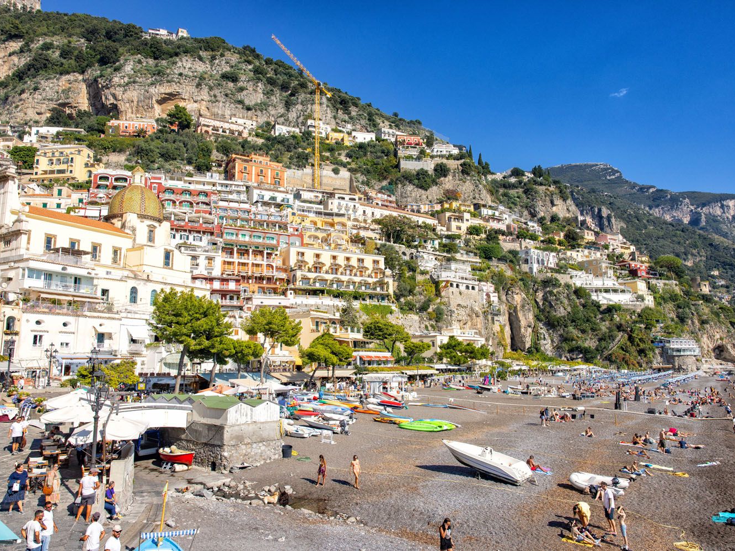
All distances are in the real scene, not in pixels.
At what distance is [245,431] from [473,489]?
7.97 meters

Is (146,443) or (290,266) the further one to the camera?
(290,266)

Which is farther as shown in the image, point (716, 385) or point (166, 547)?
point (716, 385)

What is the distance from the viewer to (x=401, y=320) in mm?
65855

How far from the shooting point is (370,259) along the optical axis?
237ft

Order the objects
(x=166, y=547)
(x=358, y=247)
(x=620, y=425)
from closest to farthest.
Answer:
(x=166, y=547)
(x=620, y=425)
(x=358, y=247)

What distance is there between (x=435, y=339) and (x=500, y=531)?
50894mm

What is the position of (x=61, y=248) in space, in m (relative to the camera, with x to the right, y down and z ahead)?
(-20.79, -1.85, 36.41)

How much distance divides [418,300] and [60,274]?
152 feet

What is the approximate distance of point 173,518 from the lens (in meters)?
12.7

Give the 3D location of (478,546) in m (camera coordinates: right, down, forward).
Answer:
(2.62, 6.41, 12.61)

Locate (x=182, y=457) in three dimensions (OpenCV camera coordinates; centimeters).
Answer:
(-615, 607, 1781)

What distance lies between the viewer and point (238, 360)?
115 ft

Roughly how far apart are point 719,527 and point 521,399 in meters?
31.1

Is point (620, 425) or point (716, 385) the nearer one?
point (620, 425)

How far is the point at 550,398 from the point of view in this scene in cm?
4745

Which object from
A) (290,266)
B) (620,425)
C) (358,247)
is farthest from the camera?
(358,247)

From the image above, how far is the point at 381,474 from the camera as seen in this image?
60.4ft

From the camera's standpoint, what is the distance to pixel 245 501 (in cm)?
1488

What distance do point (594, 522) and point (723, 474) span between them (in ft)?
32.9

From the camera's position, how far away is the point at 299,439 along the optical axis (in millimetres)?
23716

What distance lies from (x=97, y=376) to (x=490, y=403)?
28.7 meters

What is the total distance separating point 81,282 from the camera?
3490 cm
